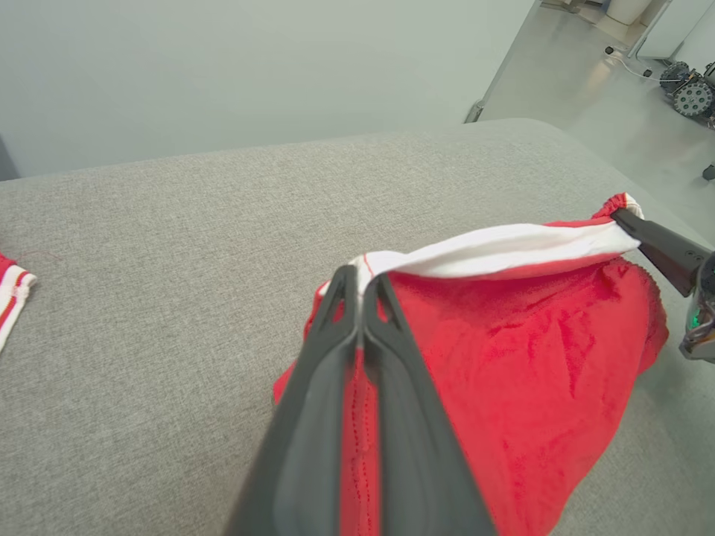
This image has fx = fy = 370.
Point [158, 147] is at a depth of 55.2 centimetres.
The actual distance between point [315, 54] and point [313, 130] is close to 13.9 centimetres.
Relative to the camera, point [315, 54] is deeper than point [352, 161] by 21.7 centimetres.
